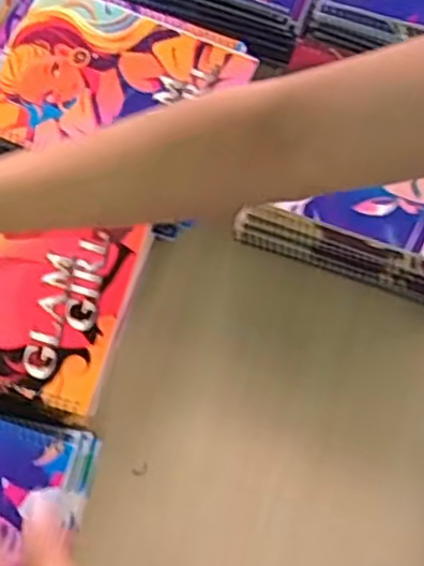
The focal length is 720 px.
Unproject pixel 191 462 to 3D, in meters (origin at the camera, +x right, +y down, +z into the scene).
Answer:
(-0.017, 0.144, 0.599)

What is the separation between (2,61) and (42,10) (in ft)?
0.190

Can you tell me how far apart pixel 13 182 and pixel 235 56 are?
0.873 ft

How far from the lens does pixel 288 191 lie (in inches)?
15.92

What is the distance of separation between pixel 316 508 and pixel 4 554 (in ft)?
0.797

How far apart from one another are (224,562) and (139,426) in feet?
0.404

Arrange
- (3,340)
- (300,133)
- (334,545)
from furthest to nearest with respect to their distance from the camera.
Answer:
1. (334,545)
2. (3,340)
3. (300,133)

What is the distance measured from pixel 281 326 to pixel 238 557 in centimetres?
18.5

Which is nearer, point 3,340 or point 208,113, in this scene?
point 208,113

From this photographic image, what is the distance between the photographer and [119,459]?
1.943 feet

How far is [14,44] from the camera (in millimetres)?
599

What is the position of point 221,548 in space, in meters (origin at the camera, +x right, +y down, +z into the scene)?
(0.007, 0.206, 0.585)

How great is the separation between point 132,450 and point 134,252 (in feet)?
0.541

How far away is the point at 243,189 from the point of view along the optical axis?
1.333ft

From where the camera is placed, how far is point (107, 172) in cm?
39.6

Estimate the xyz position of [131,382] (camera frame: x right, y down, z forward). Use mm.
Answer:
(-67, 80, 603)

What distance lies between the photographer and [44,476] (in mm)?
513

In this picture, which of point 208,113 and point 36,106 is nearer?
point 208,113

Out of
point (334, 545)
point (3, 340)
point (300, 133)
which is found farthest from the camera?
point (334, 545)

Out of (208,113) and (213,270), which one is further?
(213,270)

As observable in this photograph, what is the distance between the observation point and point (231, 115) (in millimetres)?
381

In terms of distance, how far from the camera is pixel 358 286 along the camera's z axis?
618 millimetres

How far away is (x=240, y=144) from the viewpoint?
38.8 cm
